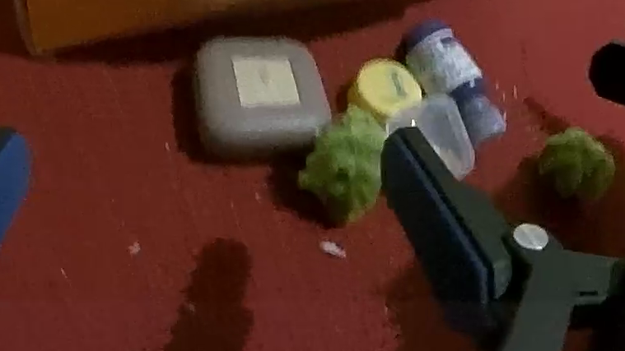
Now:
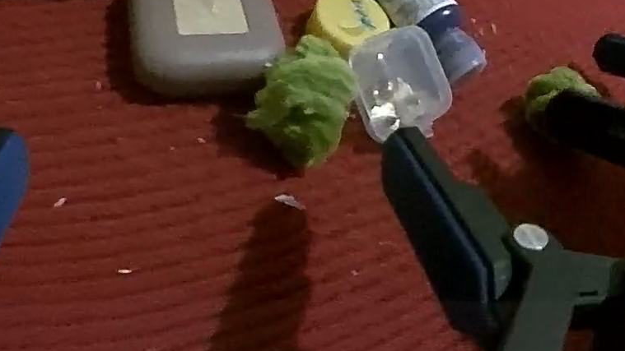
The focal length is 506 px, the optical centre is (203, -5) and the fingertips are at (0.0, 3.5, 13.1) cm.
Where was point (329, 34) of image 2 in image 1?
[369, 103]
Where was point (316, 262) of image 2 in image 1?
[354, 301]
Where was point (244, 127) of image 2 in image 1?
[296, 187]
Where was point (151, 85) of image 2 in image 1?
[214, 149]
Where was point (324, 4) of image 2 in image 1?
[365, 75]
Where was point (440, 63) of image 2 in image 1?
[466, 129]
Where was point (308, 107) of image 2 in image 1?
[350, 170]
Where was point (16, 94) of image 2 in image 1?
[92, 154]
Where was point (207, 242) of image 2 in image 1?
[260, 283]
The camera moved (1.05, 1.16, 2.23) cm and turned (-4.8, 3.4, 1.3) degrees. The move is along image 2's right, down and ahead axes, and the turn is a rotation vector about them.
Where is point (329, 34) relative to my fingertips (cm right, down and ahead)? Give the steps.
Same point in image 1: (369, 103)
Lens distortion: too large to triangulate
Estimated depth ≈ 17.2 cm
Right of the camera = (x - centre x) × depth / focal length = (329 - 203) × 17.2 / 506 = 4.3 cm
Down from the camera = (y - centre y) × depth / focal length = (34 - (-5)) × 17.2 / 506 = 1.3 cm
From the fingertips = (right, down, depth) - fingertips = (4.3, 1.3, 17.2) - (0.0, 3.5, 13.1) = (4.3, -2.2, 4.1) cm
Between the fingers? no
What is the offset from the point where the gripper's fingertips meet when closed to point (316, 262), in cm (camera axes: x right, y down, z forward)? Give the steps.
Same point in image 1: (354, 301)
Lens distortion: too large to triangulate
Estimated depth ≈ 12.4 cm
Right of the camera ≈ 3.1 cm
Down from the camera ≈ 7.4 cm
From the fingertips = (right, down, depth) - fingertips = (3.1, 7.4, 12.4) - (0.0, 3.5, 13.1) = (3.1, 3.9, -0.7) cm
Between the fingers? no
